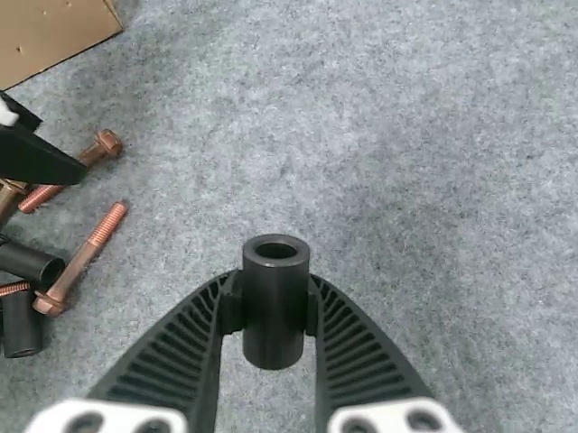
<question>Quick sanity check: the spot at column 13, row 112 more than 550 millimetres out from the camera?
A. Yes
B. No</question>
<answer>B</answer>
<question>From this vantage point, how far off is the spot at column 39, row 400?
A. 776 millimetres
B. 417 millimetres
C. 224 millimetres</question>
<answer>C</answer>
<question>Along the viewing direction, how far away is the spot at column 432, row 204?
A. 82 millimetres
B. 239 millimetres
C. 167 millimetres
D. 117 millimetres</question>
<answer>B</answer>
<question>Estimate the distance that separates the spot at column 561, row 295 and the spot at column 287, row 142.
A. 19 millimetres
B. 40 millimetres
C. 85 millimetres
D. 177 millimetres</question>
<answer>D</answer>
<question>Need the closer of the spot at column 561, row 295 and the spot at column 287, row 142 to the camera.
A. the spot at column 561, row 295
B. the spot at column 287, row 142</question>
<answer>A</answer>
